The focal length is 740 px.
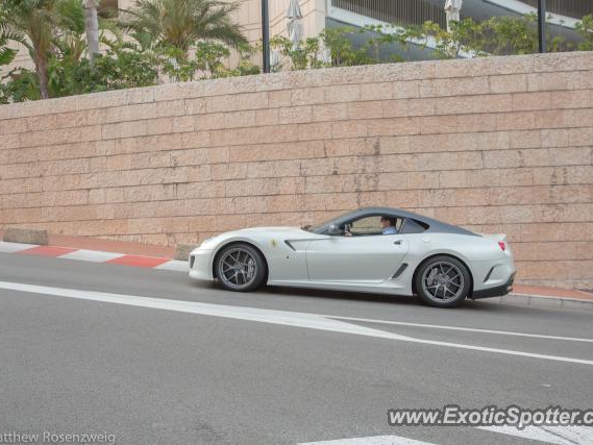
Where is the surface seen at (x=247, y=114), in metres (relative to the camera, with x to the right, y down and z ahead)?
(-0.93, -2.06, 14.07)

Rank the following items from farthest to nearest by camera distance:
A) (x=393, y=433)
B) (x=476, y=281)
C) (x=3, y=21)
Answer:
(x=3, y=21) > (x=476, y=281) > (x=393, y=433)

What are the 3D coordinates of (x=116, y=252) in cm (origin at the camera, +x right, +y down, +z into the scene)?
(-316, 53, 1301)

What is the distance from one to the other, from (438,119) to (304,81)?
2.56 metres

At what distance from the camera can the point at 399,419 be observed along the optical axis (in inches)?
168

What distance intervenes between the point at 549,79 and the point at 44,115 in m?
10.1

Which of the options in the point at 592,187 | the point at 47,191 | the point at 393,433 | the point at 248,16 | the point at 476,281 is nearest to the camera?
the point at 393,433

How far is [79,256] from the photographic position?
12417mm

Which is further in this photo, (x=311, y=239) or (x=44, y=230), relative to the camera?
(x=44, y=230)

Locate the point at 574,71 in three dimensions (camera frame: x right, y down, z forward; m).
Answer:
(4.91, -2.67, 12.98)

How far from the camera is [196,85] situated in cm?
1436

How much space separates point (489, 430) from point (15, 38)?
20.2 meters

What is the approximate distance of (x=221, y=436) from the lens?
389cm

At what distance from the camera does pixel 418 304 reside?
9371 mm

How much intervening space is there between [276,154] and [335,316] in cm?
652

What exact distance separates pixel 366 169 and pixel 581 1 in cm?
2356

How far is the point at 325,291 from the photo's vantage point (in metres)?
10.2

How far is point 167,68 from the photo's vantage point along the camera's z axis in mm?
17026

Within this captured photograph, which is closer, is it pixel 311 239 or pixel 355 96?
pixel 311 239

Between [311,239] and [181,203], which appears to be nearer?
[311,239]

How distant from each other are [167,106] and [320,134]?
3165 mm

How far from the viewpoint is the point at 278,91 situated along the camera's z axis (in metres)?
13.9

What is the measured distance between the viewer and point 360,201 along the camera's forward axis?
13454mm
